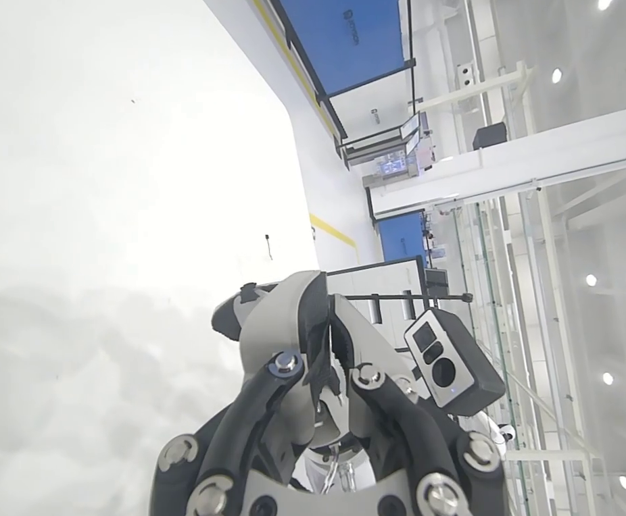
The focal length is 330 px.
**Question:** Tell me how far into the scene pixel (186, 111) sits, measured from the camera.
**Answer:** 38.1 centimetres.

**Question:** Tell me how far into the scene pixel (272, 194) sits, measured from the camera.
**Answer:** 58.1 centimetres.

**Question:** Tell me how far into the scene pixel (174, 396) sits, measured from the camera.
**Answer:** 27.1 centimetres.

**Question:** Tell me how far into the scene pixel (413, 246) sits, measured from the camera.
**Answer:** 415.6 centimetres.

